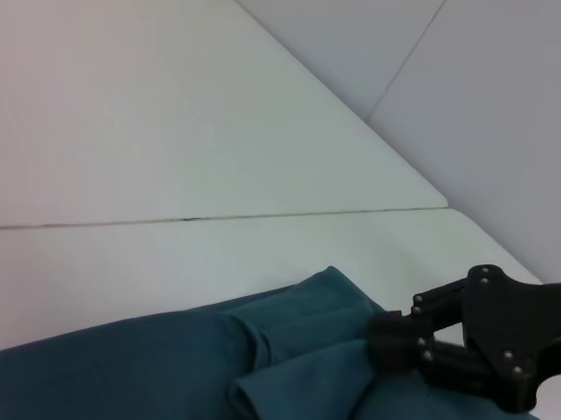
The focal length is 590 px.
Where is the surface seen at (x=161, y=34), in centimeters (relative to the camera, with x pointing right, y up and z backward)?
(-14.8, 21.9, -73.8)

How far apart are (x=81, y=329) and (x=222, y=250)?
5.64 inches

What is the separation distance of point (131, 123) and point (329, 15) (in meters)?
0.530

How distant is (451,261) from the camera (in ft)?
2.112

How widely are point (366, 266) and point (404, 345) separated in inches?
8.01

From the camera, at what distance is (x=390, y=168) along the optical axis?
0.791 m

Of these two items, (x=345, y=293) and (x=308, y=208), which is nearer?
(x=345, y=293)

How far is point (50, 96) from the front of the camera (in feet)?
1.587

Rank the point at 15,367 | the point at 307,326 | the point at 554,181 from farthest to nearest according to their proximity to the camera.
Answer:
the point at 554,181
the point at 307,326
the point at 15,367

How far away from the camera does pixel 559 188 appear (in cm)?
73.2

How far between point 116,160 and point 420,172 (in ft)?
1.693

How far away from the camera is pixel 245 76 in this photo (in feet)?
2.559

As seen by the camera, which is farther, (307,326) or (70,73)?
(70,73)

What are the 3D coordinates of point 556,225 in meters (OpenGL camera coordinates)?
(0.337, -0.019, -0.735)

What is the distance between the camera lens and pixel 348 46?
92.8 centimetres

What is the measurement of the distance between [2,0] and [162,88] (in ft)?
0.564

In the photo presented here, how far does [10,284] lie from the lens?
311 millimetres

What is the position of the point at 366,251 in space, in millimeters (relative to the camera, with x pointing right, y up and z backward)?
(82, -39, -560)

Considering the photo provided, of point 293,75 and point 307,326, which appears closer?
point 307,326

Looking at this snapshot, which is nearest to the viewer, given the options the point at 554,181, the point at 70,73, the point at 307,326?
the point at 307,326

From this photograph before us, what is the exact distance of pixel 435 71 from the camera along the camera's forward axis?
0.835m

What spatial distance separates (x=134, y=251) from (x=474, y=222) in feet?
1.804

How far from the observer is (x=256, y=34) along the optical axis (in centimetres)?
97.5
